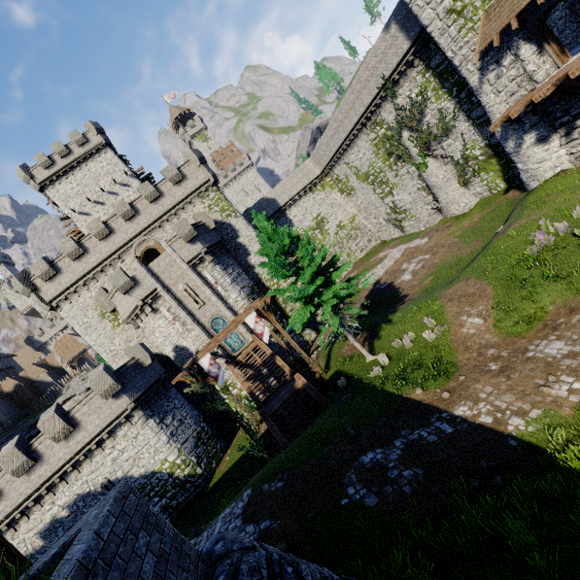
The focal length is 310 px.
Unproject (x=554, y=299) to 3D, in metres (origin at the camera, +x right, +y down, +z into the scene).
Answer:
(10.82, 0.39, 12.98)

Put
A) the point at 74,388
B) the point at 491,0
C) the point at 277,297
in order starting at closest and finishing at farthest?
1. the point at 491,0
2. the point at 277,297
3. the point at 74,388

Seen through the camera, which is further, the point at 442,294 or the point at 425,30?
the point at 425,30

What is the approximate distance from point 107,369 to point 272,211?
28.2 metres

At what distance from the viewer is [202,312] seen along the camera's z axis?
1116 inches

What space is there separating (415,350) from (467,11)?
1930 cm

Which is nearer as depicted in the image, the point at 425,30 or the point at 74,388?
the point at 425,30

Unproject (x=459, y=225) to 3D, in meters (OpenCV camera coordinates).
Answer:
(15.21, -5.80, 28.41)

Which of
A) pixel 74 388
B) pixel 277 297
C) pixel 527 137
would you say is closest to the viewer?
pixel 527 137

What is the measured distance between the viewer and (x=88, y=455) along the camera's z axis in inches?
861

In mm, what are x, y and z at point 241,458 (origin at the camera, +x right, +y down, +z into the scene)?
(-3612, 12390, 22812)

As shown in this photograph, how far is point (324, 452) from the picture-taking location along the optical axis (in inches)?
471

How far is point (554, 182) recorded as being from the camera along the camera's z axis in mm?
18536

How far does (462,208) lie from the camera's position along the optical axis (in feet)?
98.0

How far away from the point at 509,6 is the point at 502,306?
15.4 meters

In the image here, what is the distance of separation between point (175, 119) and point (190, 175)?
5929 centimetres

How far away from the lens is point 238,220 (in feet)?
109

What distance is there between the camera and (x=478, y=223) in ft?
86.2

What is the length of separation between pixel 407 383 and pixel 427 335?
3317 millimetres

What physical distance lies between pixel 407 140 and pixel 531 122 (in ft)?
38.9

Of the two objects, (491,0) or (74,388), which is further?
(74,388)

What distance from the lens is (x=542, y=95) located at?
637 inches

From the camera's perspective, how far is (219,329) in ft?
94.3
